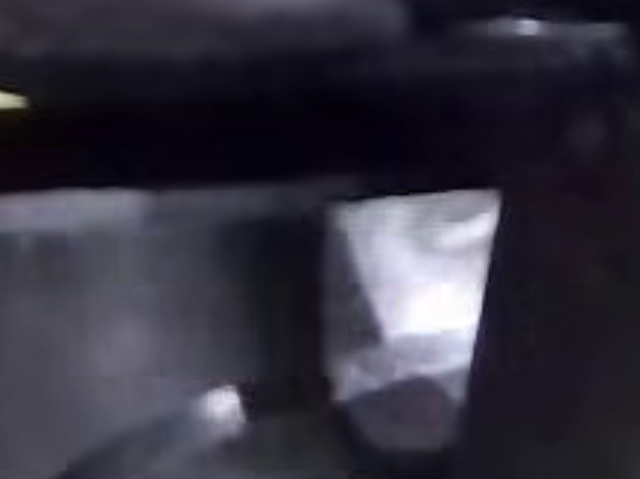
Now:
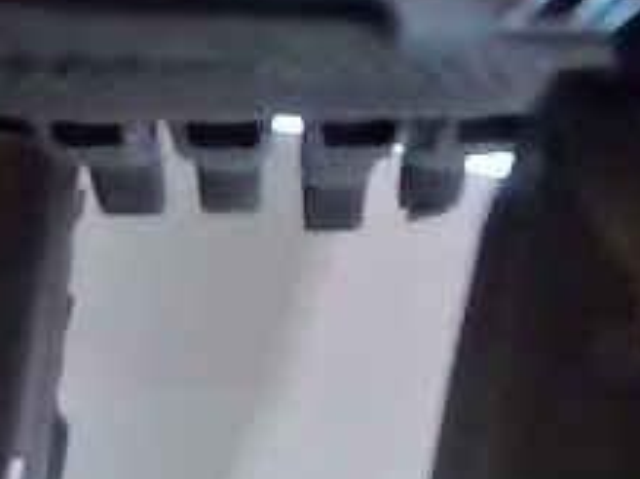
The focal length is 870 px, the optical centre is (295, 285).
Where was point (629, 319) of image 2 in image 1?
on the gripper
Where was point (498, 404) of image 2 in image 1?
on the gripper
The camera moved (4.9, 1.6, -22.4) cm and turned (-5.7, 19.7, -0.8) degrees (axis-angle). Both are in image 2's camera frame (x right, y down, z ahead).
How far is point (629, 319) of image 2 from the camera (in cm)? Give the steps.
Match in image 1: it moves with the camera, so can't triangulate
Estimated depth ~ 5.1 cm
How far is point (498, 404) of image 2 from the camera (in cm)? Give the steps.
Match in image 1: it moves with the camera, so can't triangulate
Estimated depth ~ 6.2 cm
